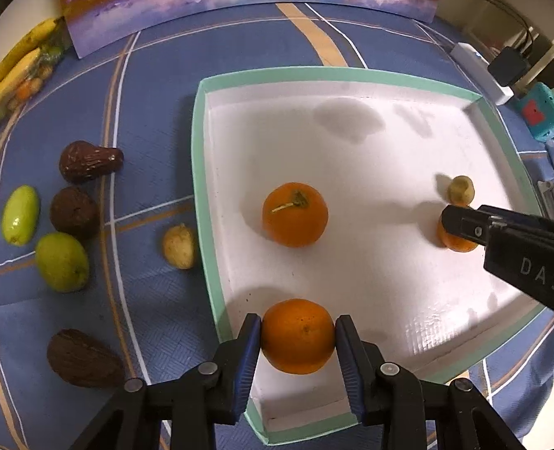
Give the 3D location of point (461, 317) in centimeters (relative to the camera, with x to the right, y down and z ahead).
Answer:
(13.5, 6.5, 14.0)

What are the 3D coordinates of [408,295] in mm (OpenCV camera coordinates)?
(86, 44, 144)

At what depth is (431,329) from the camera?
0.14 m

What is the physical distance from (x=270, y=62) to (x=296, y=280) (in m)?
0.19

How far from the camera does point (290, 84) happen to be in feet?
0.58

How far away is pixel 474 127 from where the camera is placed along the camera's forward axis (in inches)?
8.04

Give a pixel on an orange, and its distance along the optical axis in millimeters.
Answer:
[297,341], 100 millimeters

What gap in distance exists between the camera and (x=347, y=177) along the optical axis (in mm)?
167

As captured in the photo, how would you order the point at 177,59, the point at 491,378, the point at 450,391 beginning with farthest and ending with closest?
the point at 177,59 > the point at 491,378 > the point at 450,391

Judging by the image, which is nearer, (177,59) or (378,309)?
(378,309)

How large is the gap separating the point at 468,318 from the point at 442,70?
11.96 inches

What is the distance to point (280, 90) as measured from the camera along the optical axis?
17.9 cm

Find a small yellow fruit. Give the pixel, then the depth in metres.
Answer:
(179,246), 0.127 metres

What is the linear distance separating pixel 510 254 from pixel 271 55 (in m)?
0.24

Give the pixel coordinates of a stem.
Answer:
(301, 199)

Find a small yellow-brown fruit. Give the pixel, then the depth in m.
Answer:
[461,188], 0.154 m

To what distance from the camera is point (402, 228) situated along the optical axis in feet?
0.52

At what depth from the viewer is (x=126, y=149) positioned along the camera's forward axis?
168 millimetres

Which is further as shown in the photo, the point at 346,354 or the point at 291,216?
the point at 291,216

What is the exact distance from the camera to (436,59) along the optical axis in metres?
0.24

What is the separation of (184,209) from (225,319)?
0.08 m
